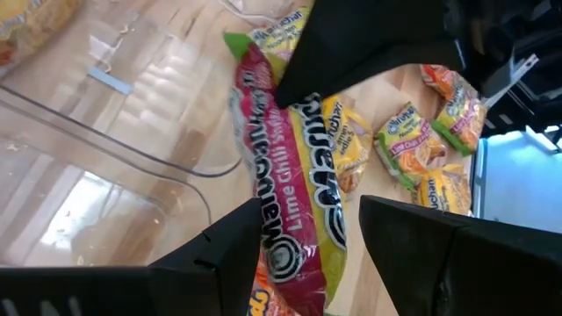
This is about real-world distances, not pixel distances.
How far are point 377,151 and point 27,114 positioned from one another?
1.418 feet

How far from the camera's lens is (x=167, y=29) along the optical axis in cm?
32.3

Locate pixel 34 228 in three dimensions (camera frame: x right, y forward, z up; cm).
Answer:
(-20.5, 23.2, -5.6)

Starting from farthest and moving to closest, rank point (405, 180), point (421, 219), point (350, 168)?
point (405, 180) > point (350, 168) > point (421, 219)

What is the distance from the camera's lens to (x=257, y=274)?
0.926 feet

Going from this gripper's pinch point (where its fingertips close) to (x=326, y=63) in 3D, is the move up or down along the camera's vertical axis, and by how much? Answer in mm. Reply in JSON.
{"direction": "up", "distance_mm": 63}

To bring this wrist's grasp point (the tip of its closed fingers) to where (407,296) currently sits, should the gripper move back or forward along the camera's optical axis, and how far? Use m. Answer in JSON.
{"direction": "back", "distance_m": 0.036}

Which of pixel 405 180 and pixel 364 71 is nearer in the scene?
pixel 364 71

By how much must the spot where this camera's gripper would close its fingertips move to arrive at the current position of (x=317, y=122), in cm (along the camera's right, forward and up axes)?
(0.5, 1.8, 3.6)

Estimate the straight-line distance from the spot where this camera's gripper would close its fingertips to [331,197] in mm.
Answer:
10

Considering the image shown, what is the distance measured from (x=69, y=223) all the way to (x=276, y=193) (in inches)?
9.03

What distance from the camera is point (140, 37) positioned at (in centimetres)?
30.5

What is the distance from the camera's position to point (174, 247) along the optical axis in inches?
11.12

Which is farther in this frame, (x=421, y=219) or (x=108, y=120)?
(x=108, y=120)

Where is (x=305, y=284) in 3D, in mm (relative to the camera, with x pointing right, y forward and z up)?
(8, 100, -44)

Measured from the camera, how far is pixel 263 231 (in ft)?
0.349

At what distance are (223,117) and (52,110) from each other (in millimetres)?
161

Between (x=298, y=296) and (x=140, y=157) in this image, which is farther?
(x=140, y=157)

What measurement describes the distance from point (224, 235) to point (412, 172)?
0.426m

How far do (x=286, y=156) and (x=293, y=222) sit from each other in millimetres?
28

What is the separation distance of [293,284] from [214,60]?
0.310 meters

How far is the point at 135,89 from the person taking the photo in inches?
11.54

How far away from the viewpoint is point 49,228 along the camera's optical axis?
0.236 metres

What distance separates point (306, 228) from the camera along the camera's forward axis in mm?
106

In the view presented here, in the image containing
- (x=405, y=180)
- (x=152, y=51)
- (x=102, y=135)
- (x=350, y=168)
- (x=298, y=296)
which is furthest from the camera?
(x=405, y=180)

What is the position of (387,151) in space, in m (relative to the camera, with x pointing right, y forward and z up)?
(0.160, 0.436, 0.015)

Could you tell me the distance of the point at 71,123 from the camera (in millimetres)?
259
